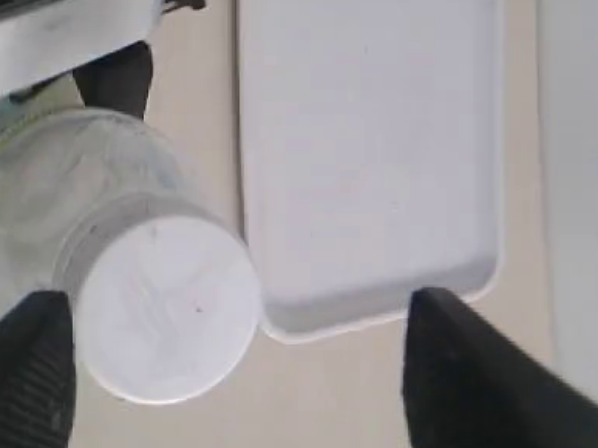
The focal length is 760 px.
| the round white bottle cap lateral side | left |
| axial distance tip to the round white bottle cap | 29 mm |
